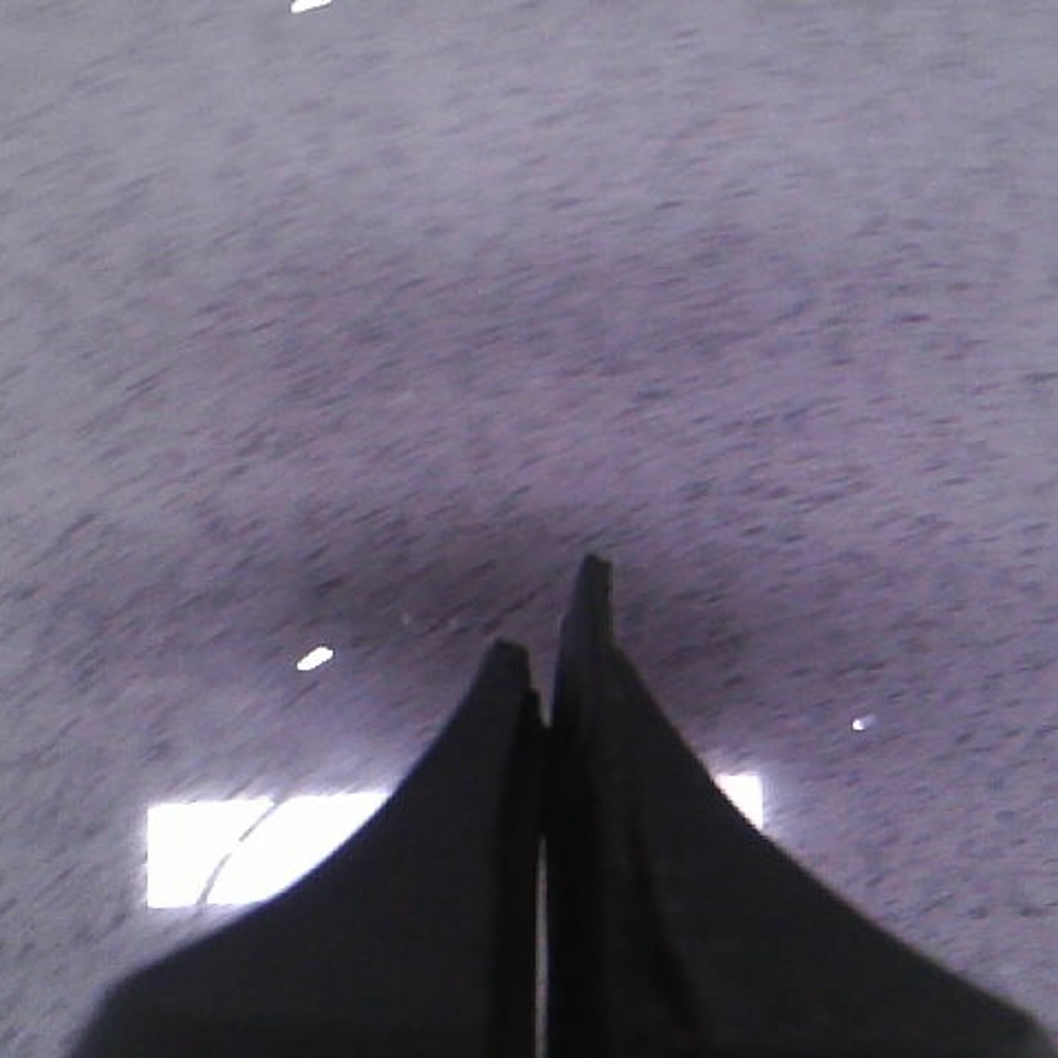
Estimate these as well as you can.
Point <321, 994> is 7.5 inches above the countertop.
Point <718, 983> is 7.3 inches above the countertop.
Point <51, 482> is 0.0 inches above the countertop.
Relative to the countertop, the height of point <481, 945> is 7.2 inches.
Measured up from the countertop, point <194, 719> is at 0.0 inches.
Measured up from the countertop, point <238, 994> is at 7.5 inches.
